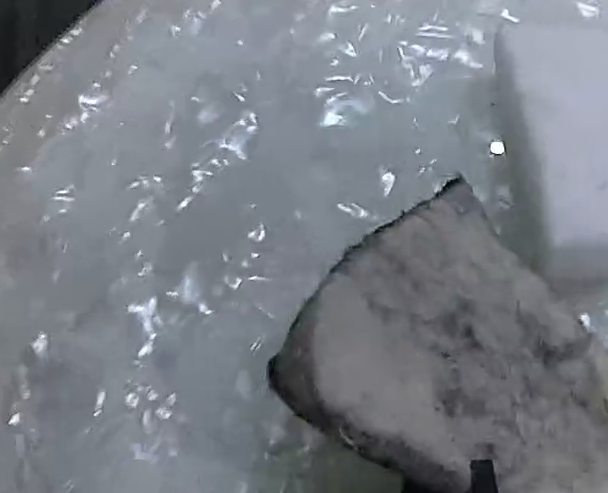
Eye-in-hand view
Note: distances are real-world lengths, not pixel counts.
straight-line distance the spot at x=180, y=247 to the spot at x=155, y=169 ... 39 millimeters
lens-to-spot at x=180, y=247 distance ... 190 millimeters
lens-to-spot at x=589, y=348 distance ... 124 millimeters
